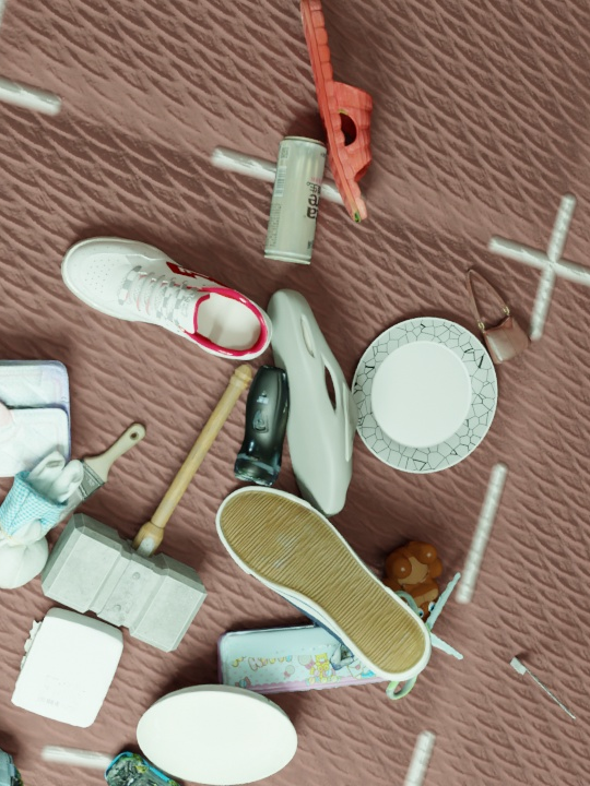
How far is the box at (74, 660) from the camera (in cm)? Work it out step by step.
Edge pixels: (85, 615), (49, 719)
Actual span across the line of sight ≈ 12.4 cm
Apparent span = √((85 - 49)² + (719 - 615)²) = 110 px
Focal length ≈ 1000 px
Depth = focal length · actual span / apparent span = 1000 · 12.4 / 110 = 112.7 cm
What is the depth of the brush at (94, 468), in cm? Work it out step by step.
Edge pixels: (141, 423), (55, 526)
Actual span across the line of sight ≈ 15.1 cm
Apparent span = √((141 - 55)² + (526 - 423)²) = 134 px
Depth = focal length · actual span / apparent span = 1000 · 15.1 / 134 = 112.7 cm
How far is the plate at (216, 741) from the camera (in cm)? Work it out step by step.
Edge pixels: (135, 736), (297, 736)
Actual span across the line of sight ≈ 18.7 cm
Apparent span = 297 - 135 = 162 px
Depth = focal length · actual span / apparent span = 1000 · 18.7 / 162 = 115.4 cm
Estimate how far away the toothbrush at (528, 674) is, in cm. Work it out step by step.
Edge pixels: (512, 658), (574, 720)
Actual span across the line of sight ≈ 10.7 cm
Apparent span = √((574 - 512)² + (720 - 658)²) = 88 px
Depth = focal length · actual span / apparent span = 1000 · 10.7 / 88 = 121.6 cm
